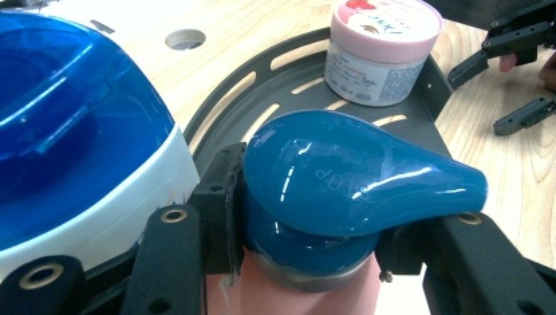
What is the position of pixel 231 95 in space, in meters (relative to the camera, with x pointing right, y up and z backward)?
(-0.046, 0.060, -0.284)

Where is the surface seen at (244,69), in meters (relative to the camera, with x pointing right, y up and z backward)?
(-0.030, 0.080, -0.262)

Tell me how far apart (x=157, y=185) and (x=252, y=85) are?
0.742 feet

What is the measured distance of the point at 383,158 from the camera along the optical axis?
74mm

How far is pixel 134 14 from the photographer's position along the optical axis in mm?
397

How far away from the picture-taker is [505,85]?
320mm

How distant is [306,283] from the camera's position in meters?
0.082

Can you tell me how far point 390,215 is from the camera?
69 millimetres

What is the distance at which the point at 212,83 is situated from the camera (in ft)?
1.004

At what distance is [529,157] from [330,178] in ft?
0.915

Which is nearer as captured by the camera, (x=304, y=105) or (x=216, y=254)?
(x=216, y=254)

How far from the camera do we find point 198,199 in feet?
0.250

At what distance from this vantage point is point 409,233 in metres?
0.078

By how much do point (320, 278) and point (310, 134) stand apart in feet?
0.129

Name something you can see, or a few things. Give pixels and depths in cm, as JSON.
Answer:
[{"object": "teal-blue pump cap", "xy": [354, 174], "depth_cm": 7.1}]

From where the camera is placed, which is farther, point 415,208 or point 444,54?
point 444,54

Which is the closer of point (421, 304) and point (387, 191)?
point (387, 191)

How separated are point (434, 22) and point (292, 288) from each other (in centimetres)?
26.5
